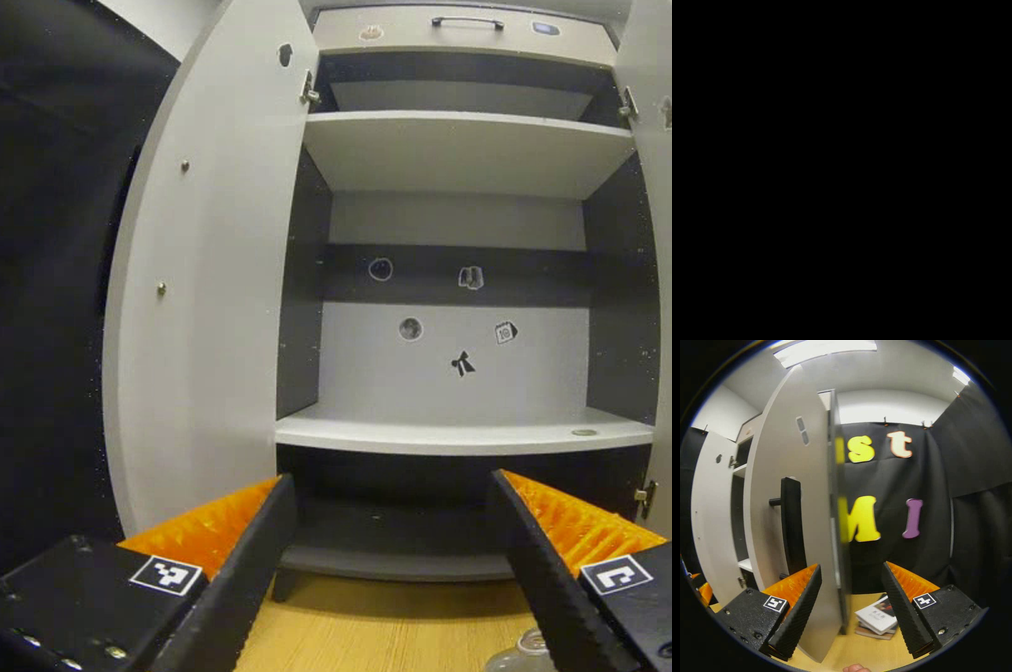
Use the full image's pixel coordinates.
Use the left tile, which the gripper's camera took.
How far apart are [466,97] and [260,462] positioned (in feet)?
2.273

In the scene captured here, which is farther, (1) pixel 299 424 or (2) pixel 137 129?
(2) pixel 137 129

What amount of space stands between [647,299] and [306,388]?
519 mm

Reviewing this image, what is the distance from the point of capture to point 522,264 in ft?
2.133

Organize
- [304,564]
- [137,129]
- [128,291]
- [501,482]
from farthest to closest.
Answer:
1. [137,129]
2. [304,564]
3. [128,291]
4. [501,482]

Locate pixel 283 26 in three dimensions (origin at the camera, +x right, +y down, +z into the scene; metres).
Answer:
(-0.079, -0.376, 0.319)

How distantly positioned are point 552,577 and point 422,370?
62.1cm

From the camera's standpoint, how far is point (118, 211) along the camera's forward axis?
80.9 cm

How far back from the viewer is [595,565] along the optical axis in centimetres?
6.5

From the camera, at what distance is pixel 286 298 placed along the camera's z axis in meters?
0.502

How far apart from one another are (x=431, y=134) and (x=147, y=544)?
0.564 m

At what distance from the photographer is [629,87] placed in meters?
0.343

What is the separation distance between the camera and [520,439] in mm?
426

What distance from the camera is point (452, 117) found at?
43.1 centimetres

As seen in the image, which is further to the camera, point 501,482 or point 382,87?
point 382,87

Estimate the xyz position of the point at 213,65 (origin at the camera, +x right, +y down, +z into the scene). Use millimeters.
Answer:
(-100, -213, 219)

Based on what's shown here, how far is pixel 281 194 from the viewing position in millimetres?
413
